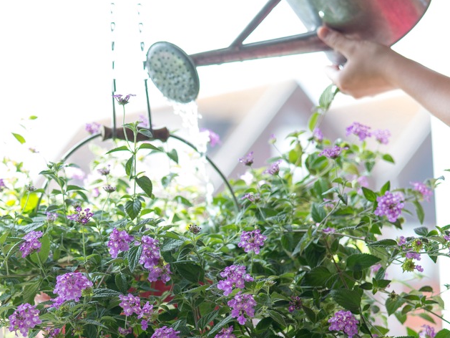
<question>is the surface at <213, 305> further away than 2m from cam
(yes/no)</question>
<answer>No</answer>
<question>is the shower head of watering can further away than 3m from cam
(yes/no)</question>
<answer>No</answer>
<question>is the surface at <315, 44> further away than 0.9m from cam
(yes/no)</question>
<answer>Yes</answer>
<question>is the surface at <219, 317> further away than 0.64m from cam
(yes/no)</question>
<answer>Yes</answer>
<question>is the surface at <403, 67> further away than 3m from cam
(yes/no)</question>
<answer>No</answer>
